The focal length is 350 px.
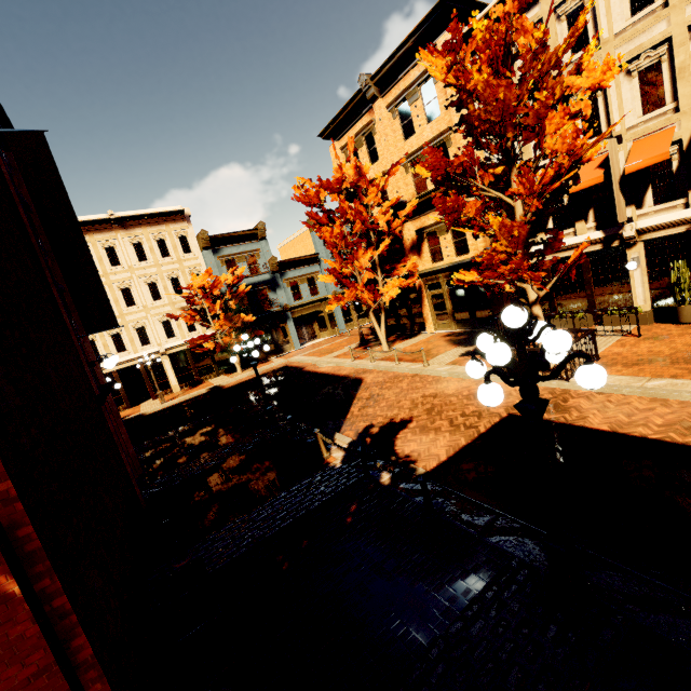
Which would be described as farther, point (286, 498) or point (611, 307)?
point (611, 307)

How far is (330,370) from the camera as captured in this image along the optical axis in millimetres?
20234

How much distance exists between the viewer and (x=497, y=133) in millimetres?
9352

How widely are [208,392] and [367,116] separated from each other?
20596 millimetres

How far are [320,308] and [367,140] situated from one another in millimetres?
15072

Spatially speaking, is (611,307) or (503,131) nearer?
(503,131)

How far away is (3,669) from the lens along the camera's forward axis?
2703 mm

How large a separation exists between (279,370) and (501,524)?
20.4 meters

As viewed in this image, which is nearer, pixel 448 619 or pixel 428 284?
pixel 448 619

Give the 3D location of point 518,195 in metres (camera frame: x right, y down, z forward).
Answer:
(4.74, -4.09, 9.45)

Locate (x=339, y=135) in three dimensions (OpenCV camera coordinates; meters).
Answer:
(-0.41, -14.44, 23.75)

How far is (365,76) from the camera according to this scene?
19.2 m

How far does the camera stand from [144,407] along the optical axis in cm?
2436

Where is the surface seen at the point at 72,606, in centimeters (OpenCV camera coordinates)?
(-247, 236, 313)

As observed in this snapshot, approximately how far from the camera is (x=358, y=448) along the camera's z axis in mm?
7738

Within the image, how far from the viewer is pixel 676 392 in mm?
7930

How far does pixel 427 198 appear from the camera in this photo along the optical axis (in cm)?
1897

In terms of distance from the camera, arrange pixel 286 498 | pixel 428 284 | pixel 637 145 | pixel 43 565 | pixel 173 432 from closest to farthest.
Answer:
pixel 43 565, pixel 286 498, pixel 637 145, pixel 173 432, pixel 428 284

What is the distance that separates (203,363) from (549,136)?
26.3 metres

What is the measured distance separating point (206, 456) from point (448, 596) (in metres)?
9.70

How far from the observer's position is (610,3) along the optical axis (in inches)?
454

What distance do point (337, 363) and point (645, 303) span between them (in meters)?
14.5

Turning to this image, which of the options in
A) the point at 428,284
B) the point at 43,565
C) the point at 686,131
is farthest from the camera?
the point at 428,284
